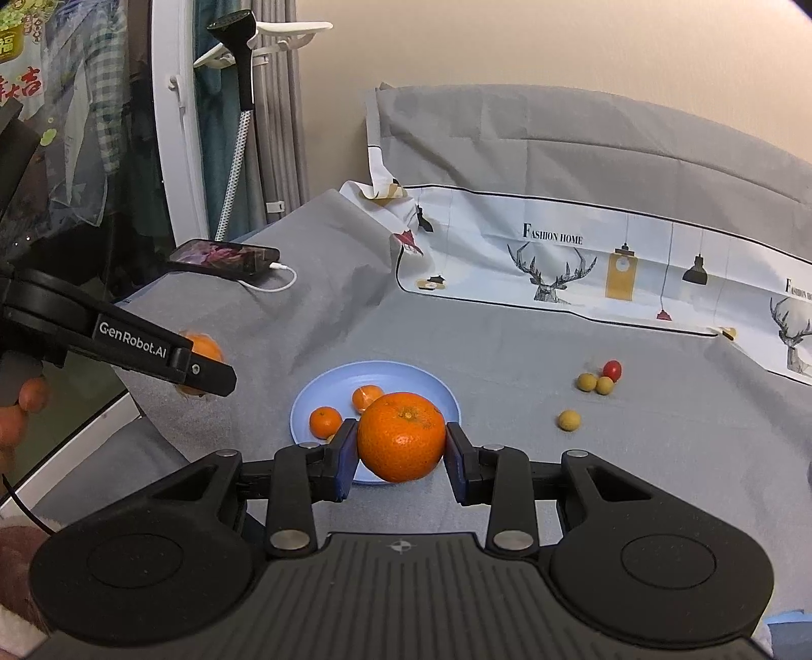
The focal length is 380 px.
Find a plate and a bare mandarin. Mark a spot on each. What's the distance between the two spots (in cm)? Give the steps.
Plate: at (432, 378), depth ≈ 48.9 cm
Bare mandarin: at (401, 437), depth ≈ 12.1 cm
Difference across the image ≈ 4.2 cm
Depth difference = 48.9 - 12.1 = 36.8 cm
Distance = √(difference across the image² + depth difference²) = √(4.2² + 36.8²) = 37.0 cm
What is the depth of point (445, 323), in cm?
65.0
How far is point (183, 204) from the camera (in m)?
1.001
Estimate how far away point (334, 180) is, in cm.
110.5
